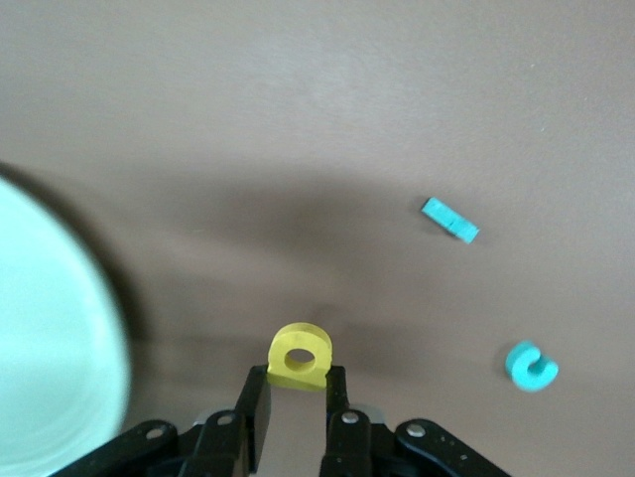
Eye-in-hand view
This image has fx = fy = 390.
Operator: Camera distance of the spot at (x=216, y=181) (centimetres)? No need to be exact.
Robot: 18 cm
Operator: I want to know how far the spot at (x=486, y=198) is from the camera. Report lengths in centimetres. No need to be exact.
Robot: 19 cm
Operator: Estimate the true distance between the spot at (x=192, y=295) and the spot at (x=71, y=126). Report lengths in centimetres. No need to be exact.
Robot: 10 cm
